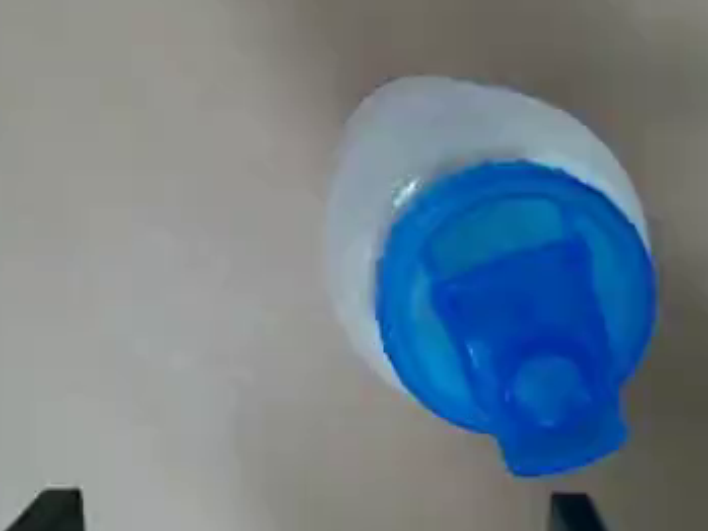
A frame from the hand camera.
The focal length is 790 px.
Q: From the end effector's own viewpoint, up or down to point at the blue cap?
A: up
Q: Relative to the hand, does the blue cap fall on the left or right?
A: right
Q: How far must I push the gripper forward so the fingertips line up with the blue cap?
A: 1.5 cm
